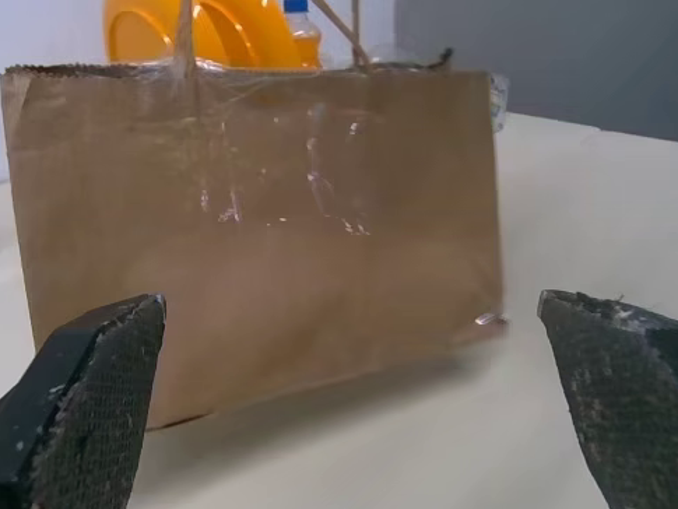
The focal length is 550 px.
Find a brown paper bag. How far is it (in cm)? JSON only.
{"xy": [306, 214], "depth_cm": 22.3}
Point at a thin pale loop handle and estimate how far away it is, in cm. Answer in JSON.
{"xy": [189, 65], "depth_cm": 19.8}
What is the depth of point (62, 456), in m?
0.061
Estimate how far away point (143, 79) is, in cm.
18.3
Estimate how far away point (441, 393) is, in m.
0.273
